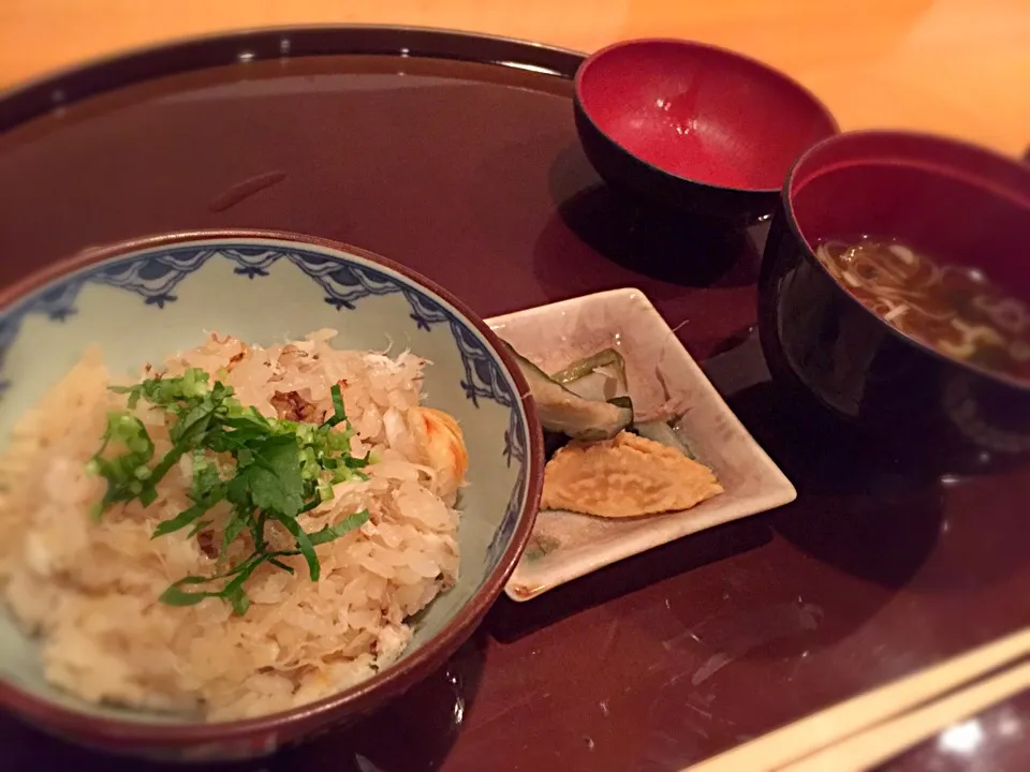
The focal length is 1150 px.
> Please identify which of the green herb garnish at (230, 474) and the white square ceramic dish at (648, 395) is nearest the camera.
The green herb garnish is in front.
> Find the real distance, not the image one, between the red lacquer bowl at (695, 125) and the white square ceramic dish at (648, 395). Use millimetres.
approx 148 mm
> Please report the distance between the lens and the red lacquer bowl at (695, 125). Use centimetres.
Approximately 48 cm.
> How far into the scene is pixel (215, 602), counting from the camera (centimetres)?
Maybe 29 cm.
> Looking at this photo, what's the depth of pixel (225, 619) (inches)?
About 11 in from the camera.
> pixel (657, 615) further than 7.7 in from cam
Yes
